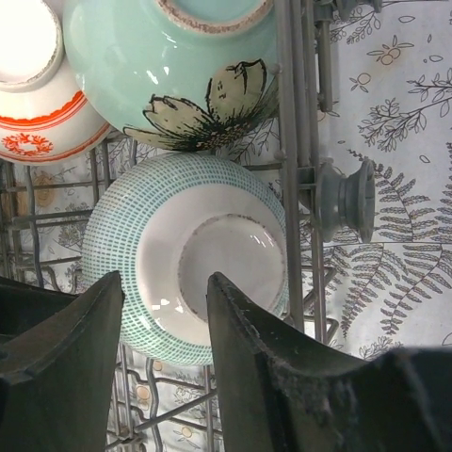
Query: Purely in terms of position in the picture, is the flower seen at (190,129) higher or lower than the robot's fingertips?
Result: higher
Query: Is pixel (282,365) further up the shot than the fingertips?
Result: no
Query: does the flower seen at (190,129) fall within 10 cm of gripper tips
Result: yes
